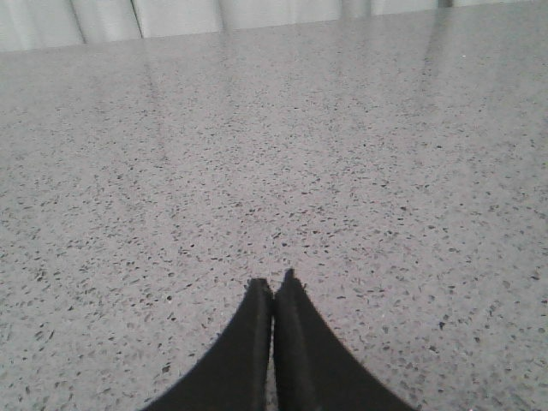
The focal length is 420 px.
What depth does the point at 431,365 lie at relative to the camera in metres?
0.148

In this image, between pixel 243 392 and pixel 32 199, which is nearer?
pixel 243 392

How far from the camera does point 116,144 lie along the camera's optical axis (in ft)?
0.994

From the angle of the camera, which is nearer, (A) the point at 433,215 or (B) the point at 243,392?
(B) the point at 243,392

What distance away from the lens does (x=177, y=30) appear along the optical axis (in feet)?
1.793

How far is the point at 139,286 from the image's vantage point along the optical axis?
187 mm

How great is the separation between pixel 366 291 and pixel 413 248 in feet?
0.115

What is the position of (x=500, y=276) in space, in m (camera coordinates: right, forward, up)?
(0.095, 0.179, -0.037)

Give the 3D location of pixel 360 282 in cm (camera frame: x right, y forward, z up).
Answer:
(3.7, 18.0, -4.0)

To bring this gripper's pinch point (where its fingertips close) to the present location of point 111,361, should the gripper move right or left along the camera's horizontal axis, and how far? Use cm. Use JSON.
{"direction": "left", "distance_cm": 5.9}

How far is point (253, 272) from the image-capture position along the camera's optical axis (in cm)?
18.9

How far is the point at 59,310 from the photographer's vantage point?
178 millimetres

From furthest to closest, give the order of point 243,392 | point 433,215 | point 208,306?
point 433,215 > point 208,306 > point 243,392

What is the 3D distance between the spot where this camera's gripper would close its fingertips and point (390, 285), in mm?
79

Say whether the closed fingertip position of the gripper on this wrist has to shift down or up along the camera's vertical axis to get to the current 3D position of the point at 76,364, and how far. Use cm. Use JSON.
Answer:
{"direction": "down", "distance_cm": 3.1}

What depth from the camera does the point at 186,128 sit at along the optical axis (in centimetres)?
31.7

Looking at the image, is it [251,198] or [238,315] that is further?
[251,198]

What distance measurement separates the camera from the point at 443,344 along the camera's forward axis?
0.154 m

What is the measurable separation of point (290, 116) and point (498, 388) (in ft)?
0.749

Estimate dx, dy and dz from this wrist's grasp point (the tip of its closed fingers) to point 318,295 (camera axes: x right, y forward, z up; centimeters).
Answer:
(1.9, 5.9, -1.2)

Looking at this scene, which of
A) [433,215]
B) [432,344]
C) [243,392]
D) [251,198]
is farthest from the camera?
[251,198]

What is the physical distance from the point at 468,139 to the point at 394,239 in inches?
4.60

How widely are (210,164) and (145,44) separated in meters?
0.317

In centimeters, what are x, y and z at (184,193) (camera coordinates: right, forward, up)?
(-5.2, 24.5, -0.3)

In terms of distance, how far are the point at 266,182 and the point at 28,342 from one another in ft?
0.455

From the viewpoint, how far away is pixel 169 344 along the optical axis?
0.161 meters

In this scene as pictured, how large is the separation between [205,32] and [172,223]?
399mm
